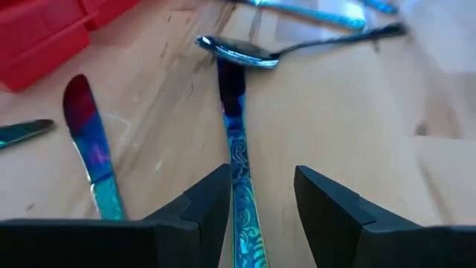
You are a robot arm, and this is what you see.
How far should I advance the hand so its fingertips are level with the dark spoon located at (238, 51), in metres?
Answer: I'd say 0.089 m.
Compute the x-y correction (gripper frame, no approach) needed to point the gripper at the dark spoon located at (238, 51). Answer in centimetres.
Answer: Move 1.2 cm to the left and 5.3 cm up.
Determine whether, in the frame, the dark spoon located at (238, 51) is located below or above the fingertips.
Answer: In the frame, the dark spoon located at (238, 51) is above the fingertips.
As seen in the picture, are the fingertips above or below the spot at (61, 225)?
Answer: The fingertips appear above the spot at (61, 225) in the picture.
